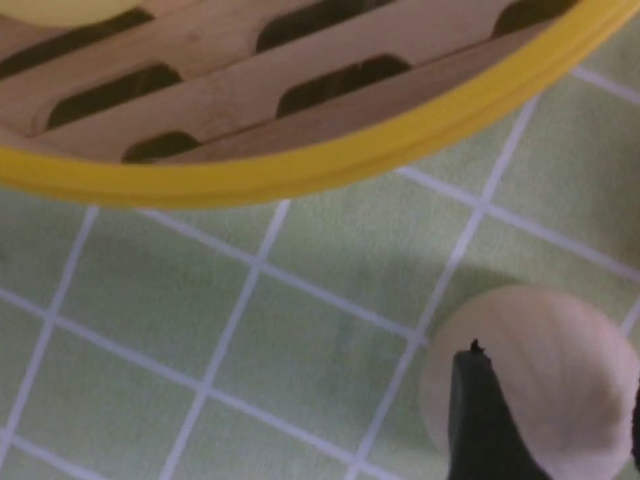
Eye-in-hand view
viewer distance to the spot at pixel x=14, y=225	17.8 cm.
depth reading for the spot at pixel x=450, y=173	16.1 cm.
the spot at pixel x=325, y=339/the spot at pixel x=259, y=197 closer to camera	The spot at pixel x=259, y=197.
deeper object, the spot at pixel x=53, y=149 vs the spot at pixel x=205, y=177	The spot at pixel x=53, y=149.
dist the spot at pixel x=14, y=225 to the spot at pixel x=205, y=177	10.3 cm.
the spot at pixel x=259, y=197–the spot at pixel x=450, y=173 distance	7.2 cm.
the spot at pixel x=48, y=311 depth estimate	17.9 cm.
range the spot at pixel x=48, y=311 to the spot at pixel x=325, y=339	8.2 cm.
